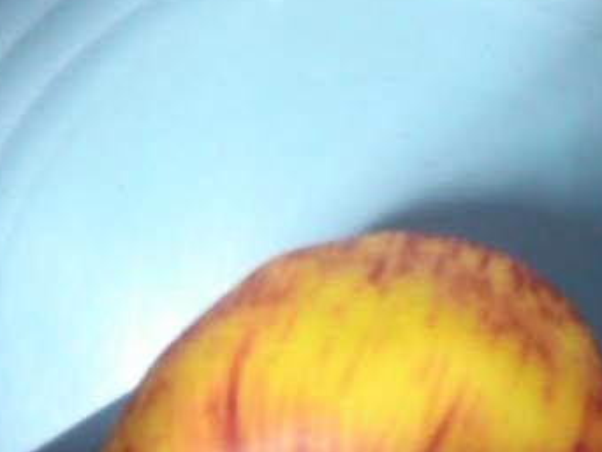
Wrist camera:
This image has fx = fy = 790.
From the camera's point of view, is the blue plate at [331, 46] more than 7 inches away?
No.
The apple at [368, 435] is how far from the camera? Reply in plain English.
The image puts the apple at [368, 435] at a depth of 2.8 inches.
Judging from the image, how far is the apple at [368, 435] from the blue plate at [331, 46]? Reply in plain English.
distance from the apple at [368, 435] to the blue plate at [331, 46] is roughly 3.2 inches
